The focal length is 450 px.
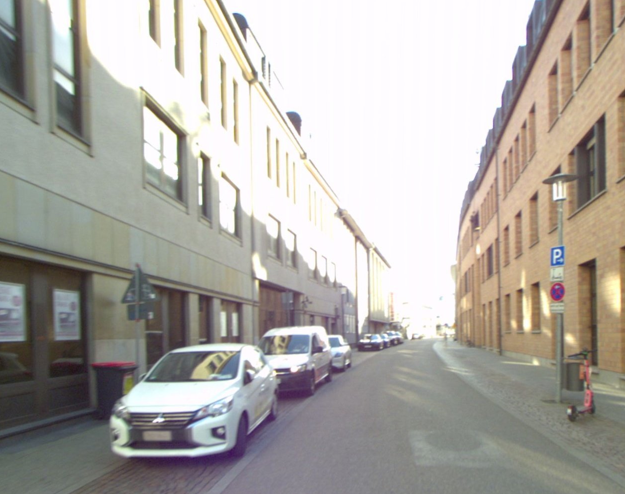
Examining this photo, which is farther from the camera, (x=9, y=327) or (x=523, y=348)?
(x=523, y=348)

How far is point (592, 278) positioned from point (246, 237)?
12121mm

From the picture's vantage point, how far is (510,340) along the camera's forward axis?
24339 millimetres

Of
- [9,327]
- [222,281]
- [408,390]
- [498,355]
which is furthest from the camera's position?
[498,355]

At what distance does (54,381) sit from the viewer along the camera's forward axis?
754 cm

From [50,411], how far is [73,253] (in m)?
2.65

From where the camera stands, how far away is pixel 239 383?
20.3ft

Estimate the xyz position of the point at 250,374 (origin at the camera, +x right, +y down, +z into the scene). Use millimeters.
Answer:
(-1008, 2066, 7089)

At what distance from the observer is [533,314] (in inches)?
775

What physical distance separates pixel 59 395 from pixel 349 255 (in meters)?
35.8

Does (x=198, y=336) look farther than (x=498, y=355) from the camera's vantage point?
No

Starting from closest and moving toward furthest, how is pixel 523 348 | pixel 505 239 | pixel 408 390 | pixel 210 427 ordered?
pixel 210 427 < pixel 408 390 < pixel 523 348 < pixel 505 239

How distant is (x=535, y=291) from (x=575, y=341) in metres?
5.91

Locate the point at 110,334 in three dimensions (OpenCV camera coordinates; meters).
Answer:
(-3.97, 1.74, 8.85)

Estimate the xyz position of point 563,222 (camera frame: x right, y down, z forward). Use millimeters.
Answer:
(8571, -744, 15812)

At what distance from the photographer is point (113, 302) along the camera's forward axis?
9.11 metres

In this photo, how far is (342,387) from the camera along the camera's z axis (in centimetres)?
1365

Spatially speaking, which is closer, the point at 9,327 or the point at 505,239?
the point at 9,327

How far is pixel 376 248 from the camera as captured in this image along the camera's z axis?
56547 millimetres

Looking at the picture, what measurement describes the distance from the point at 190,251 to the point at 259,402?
703 cm

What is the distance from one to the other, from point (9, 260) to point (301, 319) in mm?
20160

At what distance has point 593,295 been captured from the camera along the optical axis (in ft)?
45.6

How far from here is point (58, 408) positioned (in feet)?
24.1
